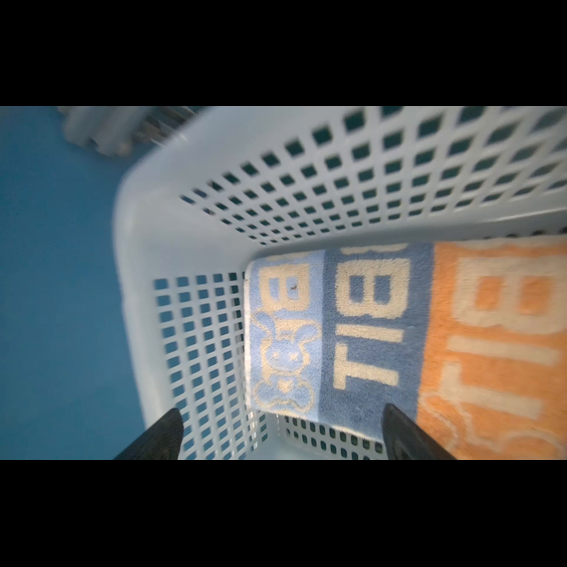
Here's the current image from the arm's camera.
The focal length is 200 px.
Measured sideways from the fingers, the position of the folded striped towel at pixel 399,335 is 78 mm right.
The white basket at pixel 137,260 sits 117 mm from the gripper's fingertips.
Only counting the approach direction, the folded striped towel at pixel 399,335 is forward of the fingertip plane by 40 mm.
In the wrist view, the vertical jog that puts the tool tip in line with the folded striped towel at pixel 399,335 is 5 mm up.
